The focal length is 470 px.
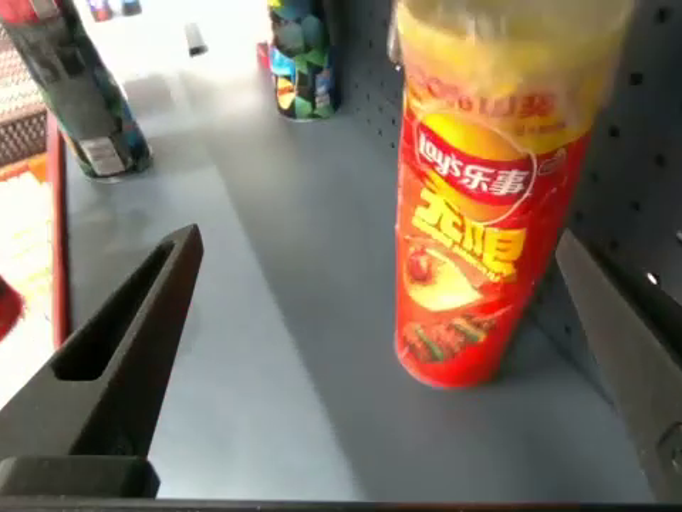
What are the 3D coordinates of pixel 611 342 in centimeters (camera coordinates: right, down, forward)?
(5.7, 1.8, 9.8)

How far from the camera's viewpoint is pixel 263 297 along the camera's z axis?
0.36m

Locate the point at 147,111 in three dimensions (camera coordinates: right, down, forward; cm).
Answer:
(-21.9, -16.3, 53.2)

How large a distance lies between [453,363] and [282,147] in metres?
0.29

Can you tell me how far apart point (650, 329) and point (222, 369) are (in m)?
0.28

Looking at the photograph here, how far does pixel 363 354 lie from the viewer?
0.33m

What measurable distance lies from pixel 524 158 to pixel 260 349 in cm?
23.7

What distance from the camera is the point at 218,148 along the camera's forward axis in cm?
47.5

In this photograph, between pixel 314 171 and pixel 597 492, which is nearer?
pixel 597 492

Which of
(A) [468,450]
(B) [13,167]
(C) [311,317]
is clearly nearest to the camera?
(A) [468,450]

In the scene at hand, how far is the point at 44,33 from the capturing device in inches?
13.68

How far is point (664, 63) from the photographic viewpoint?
0.589ft

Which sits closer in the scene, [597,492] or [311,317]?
[597,492]

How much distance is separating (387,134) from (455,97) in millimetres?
299

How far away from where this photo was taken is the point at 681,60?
0.17m

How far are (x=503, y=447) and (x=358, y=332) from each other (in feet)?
0.39

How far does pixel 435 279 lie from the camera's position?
8.77 inches

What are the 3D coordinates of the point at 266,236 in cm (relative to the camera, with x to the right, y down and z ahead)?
(-6.3, -1.6, 40.0)

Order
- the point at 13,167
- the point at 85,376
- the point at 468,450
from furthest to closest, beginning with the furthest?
the point at 13,167 → the point at 468,450 → the point at 85,376

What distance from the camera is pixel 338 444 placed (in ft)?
0.94

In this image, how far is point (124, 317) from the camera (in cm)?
9.3

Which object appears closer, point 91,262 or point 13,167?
point 91,262

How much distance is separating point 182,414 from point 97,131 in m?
0.26
